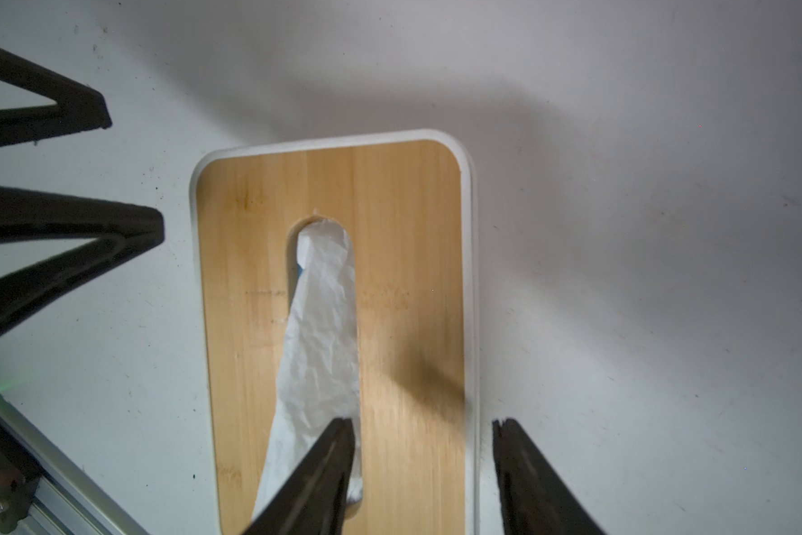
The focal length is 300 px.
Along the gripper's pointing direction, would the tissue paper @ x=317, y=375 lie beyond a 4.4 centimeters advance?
No

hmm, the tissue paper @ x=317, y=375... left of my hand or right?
Left

